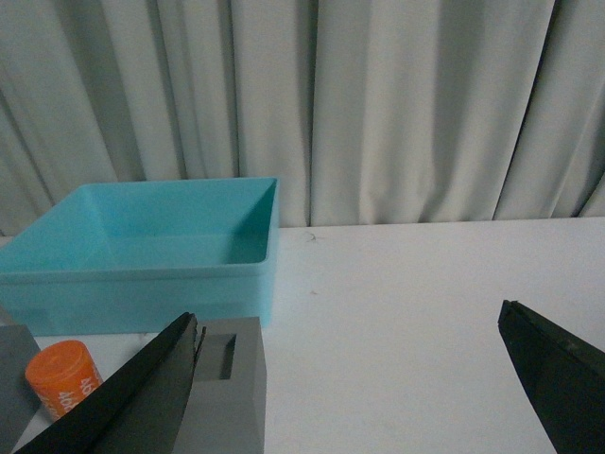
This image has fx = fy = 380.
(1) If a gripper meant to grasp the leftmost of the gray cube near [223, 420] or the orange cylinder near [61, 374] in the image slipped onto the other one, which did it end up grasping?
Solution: the gray cube
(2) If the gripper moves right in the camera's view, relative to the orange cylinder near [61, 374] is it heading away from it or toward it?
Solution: away from it
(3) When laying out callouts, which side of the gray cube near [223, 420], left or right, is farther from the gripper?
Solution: left
